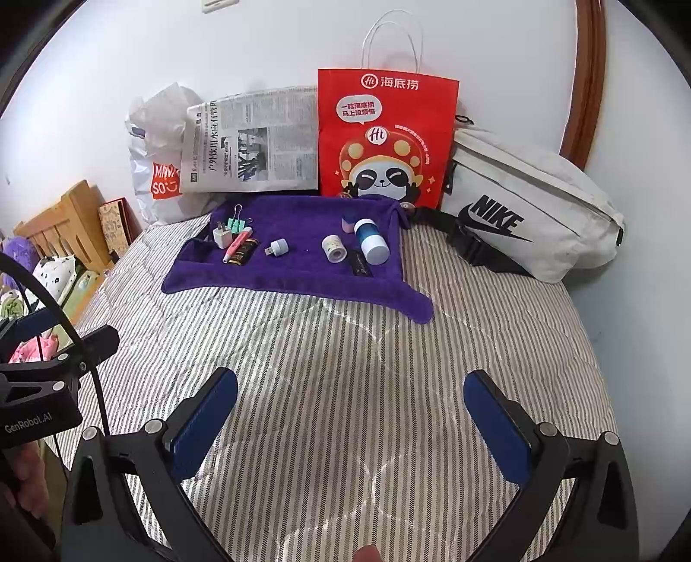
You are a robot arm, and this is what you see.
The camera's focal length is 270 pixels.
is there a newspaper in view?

yes, there's a newspaper propped up near the wall.

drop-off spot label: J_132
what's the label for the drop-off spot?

J_132

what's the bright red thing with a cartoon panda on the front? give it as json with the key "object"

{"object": "paper bag"}

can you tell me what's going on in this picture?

a striped bed has a cloth with small items laid out on it, with bags and a newspaper lined up behind it and black gripper jaws in the foreground.

Judging by depth only, is the surface at (x=351, y=485) nearer to the viewer than the purple towel at (x=294, y=273)? Yes or no?

yes

Of the surface at (x=245, y=492) and the surface at (x=229, y=304), which has the smaller depth? Tell me briefly.

The surface at (x=245, y=492) is closer to the camera.

